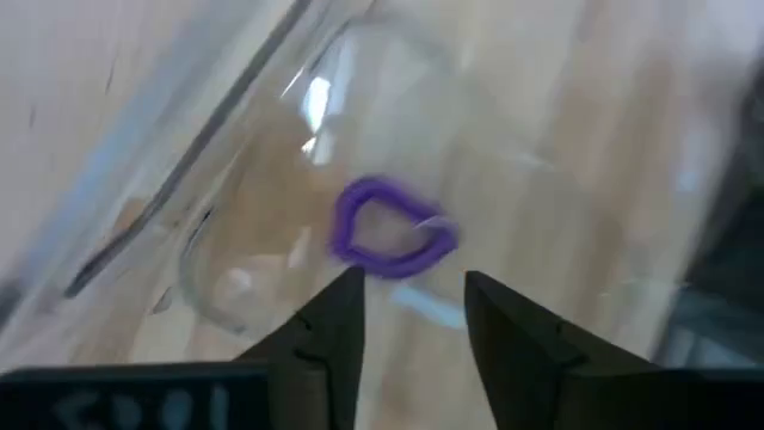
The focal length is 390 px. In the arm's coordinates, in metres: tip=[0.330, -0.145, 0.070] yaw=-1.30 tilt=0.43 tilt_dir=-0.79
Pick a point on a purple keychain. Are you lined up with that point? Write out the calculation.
Purple keychain: pixel (370, 189)
Where the gripper would land: (354, 244)
Offset right in the image ≈ 0.006 m
Offset up in the image ≈ 0.023 m
Image right, in the arm's axes = (cos(yaw), sin(yaw)) = (cos(-1.30), sin(-1.30)) = (0.267, -0.964)
Image up, in the arm's axes = (-sin(yaw), cos(yaw)) = (0.964, 0.267)
Move = offset right × image right + offset up × image up = 0.006 × (0.267, -0.964) + 0.023 × (0.964, 0.267) = (0.024, 0.000) m
New position = tip + move = (0.330, -0.145) + (0.024, 0.000) = (0.354, -0.145) m
Length of the move = √(0.024² + 0.000²) = 0.024 m
Lined up (within 0.02 m)? 0.024 ≥ 0.02, so no
